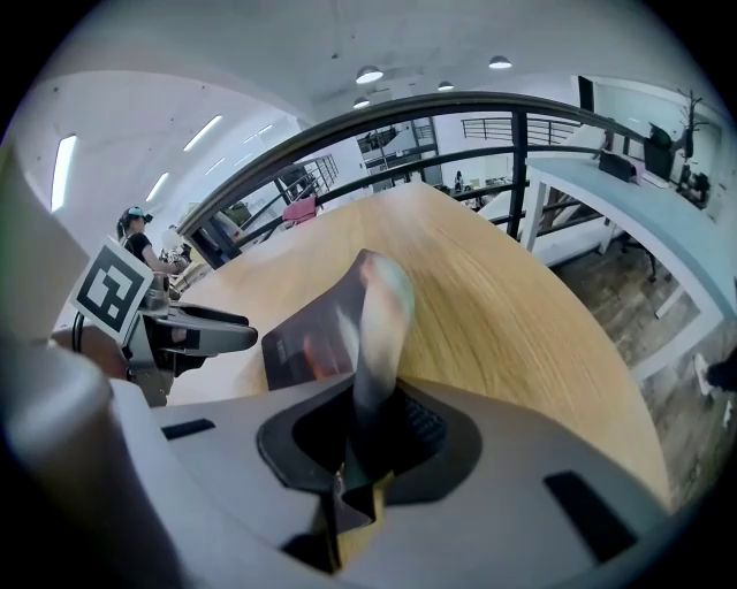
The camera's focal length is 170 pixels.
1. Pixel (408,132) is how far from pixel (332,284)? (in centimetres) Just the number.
755.3
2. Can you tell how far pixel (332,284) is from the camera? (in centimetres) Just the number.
25.1
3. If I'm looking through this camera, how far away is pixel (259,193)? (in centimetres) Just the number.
369.4
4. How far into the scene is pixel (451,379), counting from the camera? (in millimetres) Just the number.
123
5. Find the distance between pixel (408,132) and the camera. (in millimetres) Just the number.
4966
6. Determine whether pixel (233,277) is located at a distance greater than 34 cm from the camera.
yes
